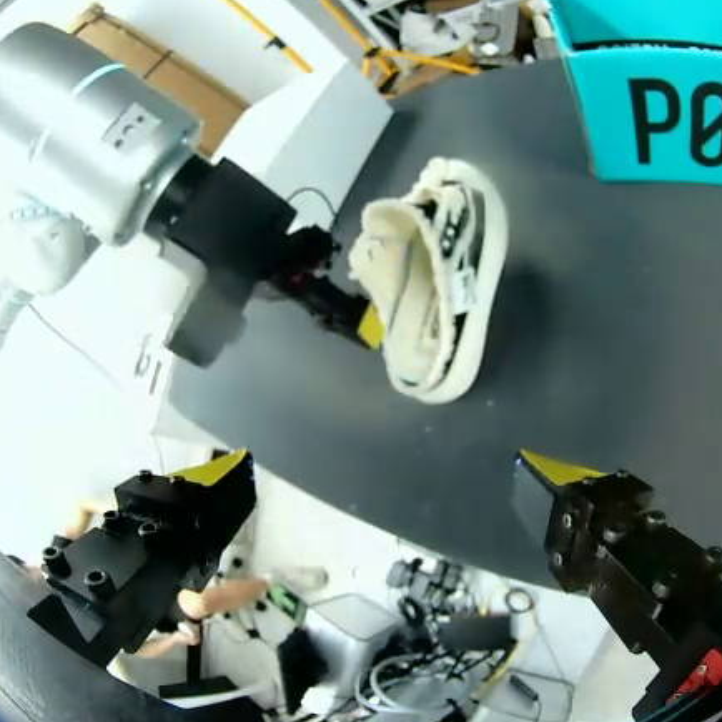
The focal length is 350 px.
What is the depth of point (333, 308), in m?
0.246
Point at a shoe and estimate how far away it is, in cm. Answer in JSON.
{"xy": [436, 247], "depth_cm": 25.6}
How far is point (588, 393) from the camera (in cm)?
24.9
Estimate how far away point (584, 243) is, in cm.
28.8
